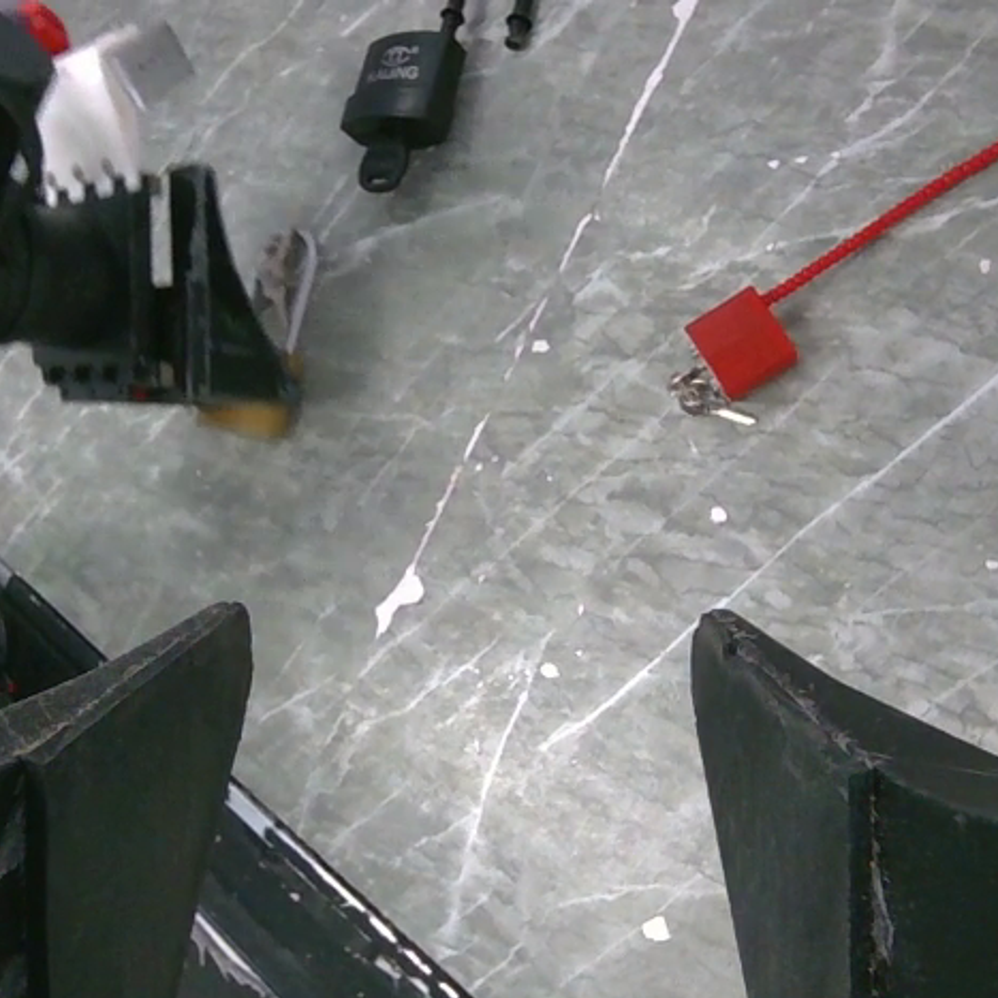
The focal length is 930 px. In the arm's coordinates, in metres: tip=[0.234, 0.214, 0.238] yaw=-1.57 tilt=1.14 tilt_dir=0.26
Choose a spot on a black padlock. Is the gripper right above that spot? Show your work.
Black padlock: at (400, 105)
Going straight down, the gripper lands at: (795, 665)
Offset right in the image ≈ -0.158 m
Offset up in the image ≈ 0.263 m
Image right, in the arm's axes = (cos(yaw), sin(yaw)) = (cos(-1.57), sin(-1.57)) = (0.001, -1.000)
Image up, in the arm's axes = (-sin(yaw), cos(yaw)) = (1.000, 0.001)
Move = offset right × image right + offset up × image up = -0.158 × (0.001, -1.000) + 0.263 × (1.000, 0.001) = (0.263, 0.158) m
Target = tip + move = (0.234, 0.214) + (0.263, 0.158) = (0.497, 0.372) m
Distance to move = √(0.263² + 0.158²) = 0.307 m
Lined up (within 0.02 m)? 0.307 ≥ 0.02, so no
